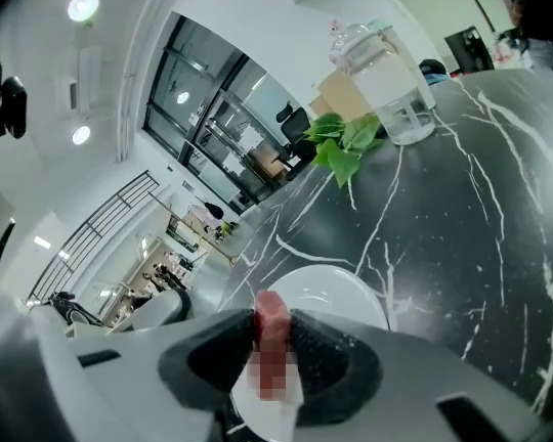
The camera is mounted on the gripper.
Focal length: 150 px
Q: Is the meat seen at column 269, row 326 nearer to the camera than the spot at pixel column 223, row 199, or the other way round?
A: meat seen at column 269, row 326
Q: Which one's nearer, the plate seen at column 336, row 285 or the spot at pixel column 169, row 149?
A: plate seen at column 336, row 285
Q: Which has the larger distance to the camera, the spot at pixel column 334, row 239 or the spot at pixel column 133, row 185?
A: spot at pixel column 133, row 185
